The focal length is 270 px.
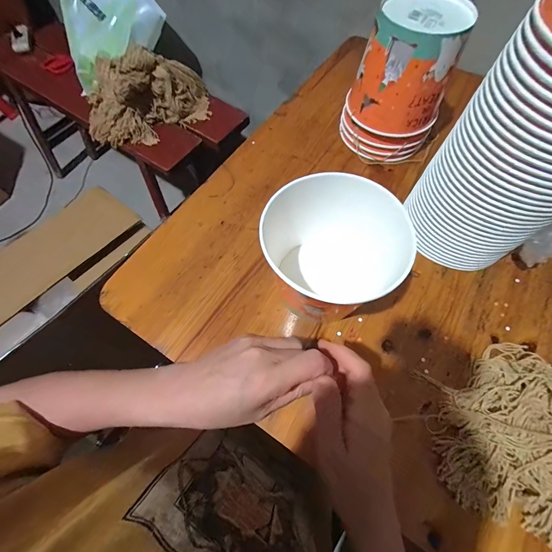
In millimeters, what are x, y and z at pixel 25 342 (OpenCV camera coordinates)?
(-368, 99, 395)

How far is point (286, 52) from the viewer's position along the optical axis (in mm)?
882

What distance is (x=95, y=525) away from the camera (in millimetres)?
180

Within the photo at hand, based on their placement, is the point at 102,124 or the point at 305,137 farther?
the point at 102,124

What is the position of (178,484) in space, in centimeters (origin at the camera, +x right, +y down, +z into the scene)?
(-8.5, 18.3, 23.2)

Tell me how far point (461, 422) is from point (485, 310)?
0.168 m

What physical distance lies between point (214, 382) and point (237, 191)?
0.363 m

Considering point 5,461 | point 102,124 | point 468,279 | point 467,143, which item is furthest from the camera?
point 102,124

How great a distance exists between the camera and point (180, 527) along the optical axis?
200mm

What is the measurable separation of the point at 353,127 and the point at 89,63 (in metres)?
0.857

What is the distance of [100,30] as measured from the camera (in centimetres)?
81.6

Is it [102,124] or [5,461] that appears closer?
[5,461]

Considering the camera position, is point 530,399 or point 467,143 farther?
point 467,143

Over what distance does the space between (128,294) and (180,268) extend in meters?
0.084

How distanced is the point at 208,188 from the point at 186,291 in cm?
19.7

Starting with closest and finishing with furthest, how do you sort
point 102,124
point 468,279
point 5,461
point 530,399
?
point 5,461 → point 530,399 → point 468,279 → point 102,124

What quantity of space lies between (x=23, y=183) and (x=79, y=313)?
1423 millimetres

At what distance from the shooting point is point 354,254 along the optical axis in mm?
358

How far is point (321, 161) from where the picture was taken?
0.519 metres

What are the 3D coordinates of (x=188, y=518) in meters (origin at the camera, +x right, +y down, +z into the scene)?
(-0.070, 0.192, 0.209)

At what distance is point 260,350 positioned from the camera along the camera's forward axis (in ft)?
0.678

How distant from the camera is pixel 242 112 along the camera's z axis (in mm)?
909

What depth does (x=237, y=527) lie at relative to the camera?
226mm
